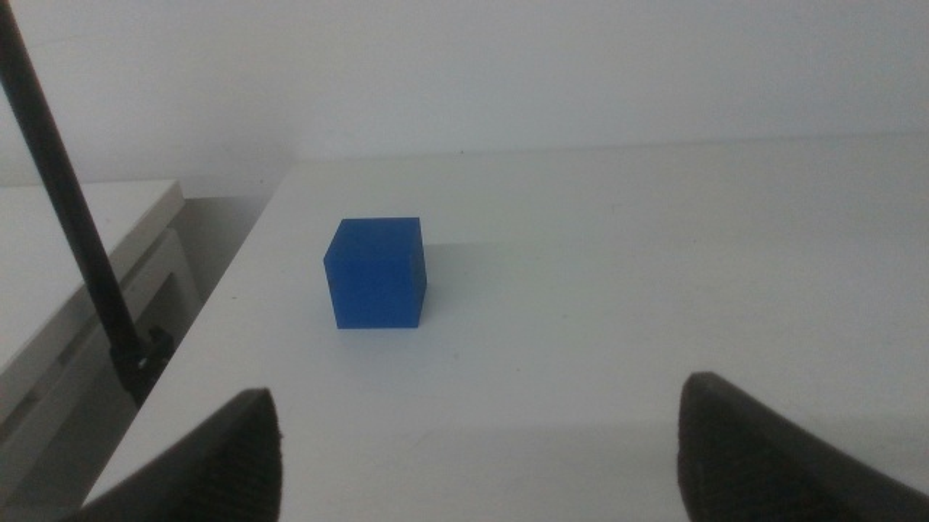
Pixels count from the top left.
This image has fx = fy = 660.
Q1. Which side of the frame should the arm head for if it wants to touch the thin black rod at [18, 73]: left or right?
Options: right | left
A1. left

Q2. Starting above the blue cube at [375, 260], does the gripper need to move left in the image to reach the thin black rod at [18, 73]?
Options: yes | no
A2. yes

